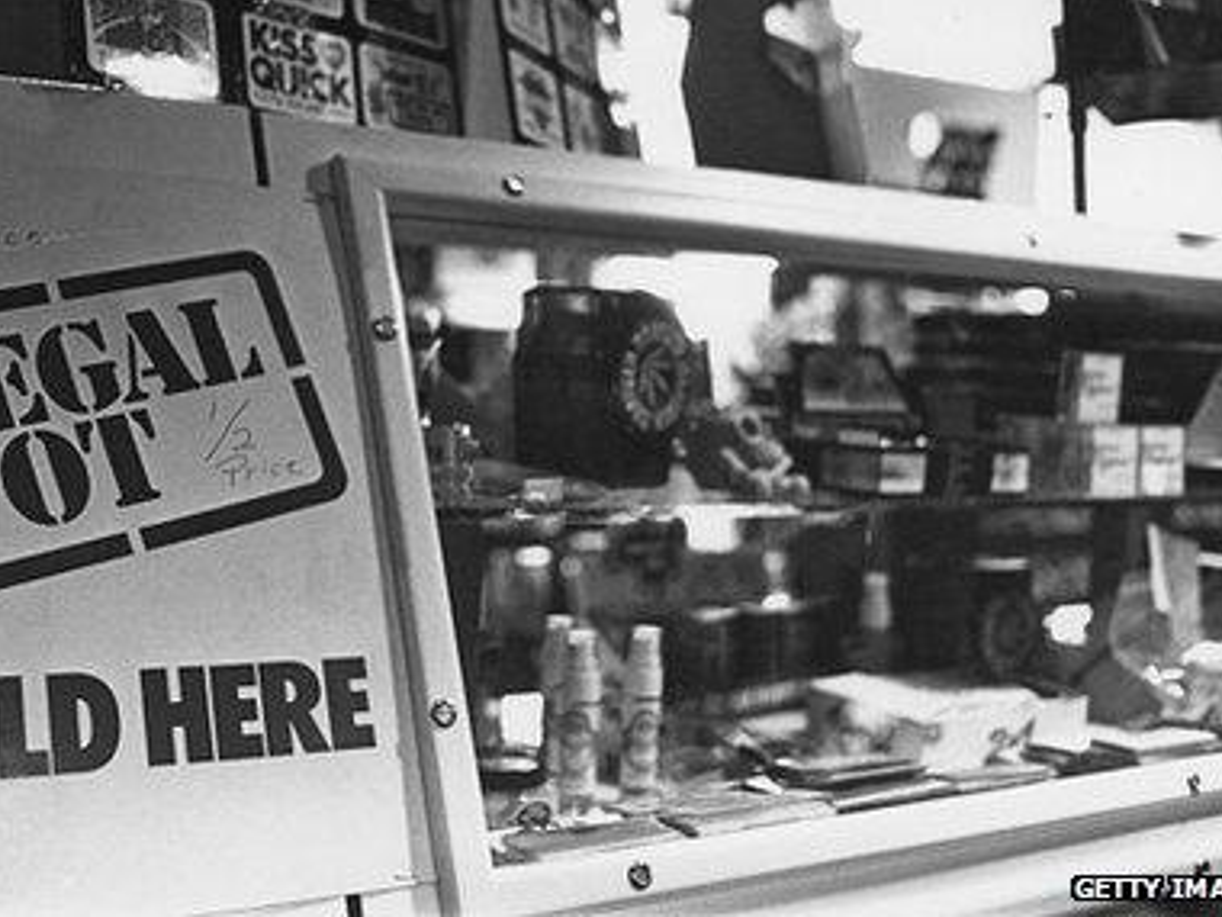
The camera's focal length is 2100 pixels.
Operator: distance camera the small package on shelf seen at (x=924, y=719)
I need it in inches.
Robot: 51.1 inches
